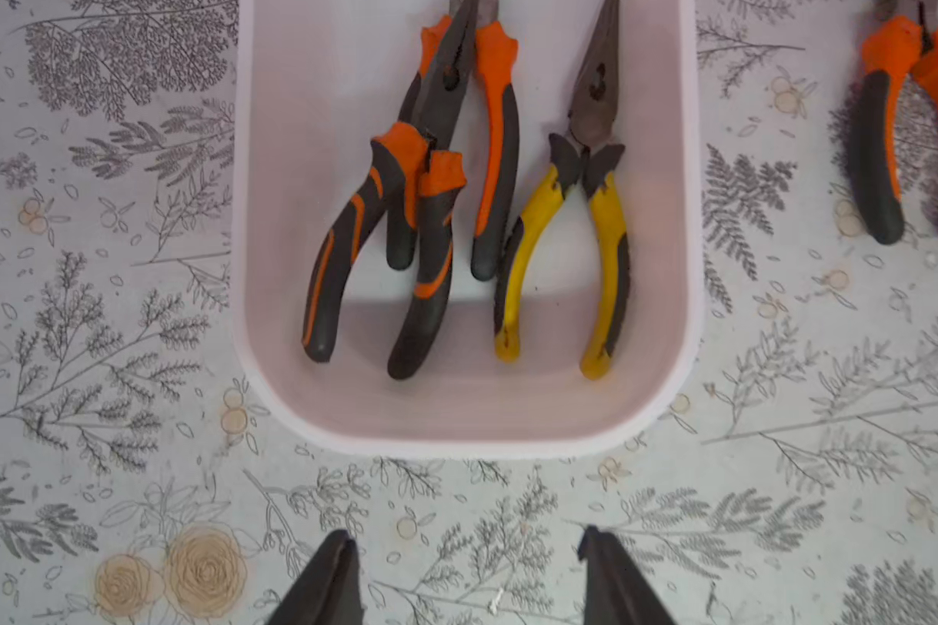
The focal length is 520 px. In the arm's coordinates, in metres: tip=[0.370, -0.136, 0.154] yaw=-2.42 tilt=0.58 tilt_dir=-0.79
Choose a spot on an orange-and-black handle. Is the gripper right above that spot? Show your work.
Orange-and-black handle: pixel (398, 151)
Where the gripper would land: (495, 448)
Error right in the image ~ -0.039 m
Error up in the image ~ 0.102 m
Image right, in the arm's axes = (cos(yaw), sin(yaw)) = (cos(-2.42), sin(-2.42)) = (-0.751, -0.661)
Image up, in the arm's axes = (-sin(yaw), cos(yaw)) = (0.661, -0.751)
Move = error right * image right + error up * image up = -0.039 * (-0.751, -0.661) + 0.102 * (0.661, -0.751) = (0.097, -0.051) m
Target = tip + move = (0.370, -0.136) + (0.097, -0.051) = (0.467, -0.187) m
Length of the move = sqrt(0.097**2 + (-0.051)**2) = 0.110 m
Lined up (within 0.02 m)? 0.110 >= 0.02, so no
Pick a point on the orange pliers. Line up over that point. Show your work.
Orange pliers: pixel (900, 51)
Where the gripper would land: (495, 448)
Error right in the image ~ 0.173 m
Error up in the image ~ 0.144 m
Image right, in the arm's axes = (cos(yaw), sin(yaw)) = (cos(-2.42), sin(-2.42)) = (-0.751, -0.661)
Image up, in the arm's axes = (-sin(yaw), cos(yaw)) = (0.661, -0.751)
Move = error right * image right + error up * image up = 0.173 * (-0.751, -0.661) + 0.144 * (0.661, -0.751) = (-0.035, -0.222) m
Target = tip + move = (0.370, -0.136) + (-0.035, -0.222) = (0.335, -0.358) m
Length of the move = sqrt((-0.035)**2 + (-0.222)**2) = 0.225 m
Lined up to begin with (within 0.02 m)? 0.225 >= 0.02, so no
